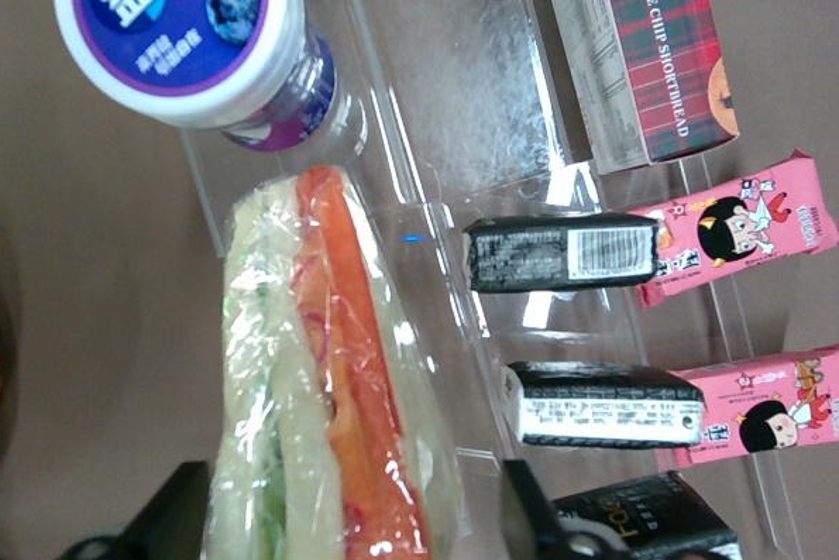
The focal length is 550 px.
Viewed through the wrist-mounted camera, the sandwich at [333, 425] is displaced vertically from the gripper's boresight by 2.0 centimeters up.
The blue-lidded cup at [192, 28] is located 12.1 centimeters from the end effector's fingertips.
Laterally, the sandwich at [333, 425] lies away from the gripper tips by 0.5 centimeters to the left.
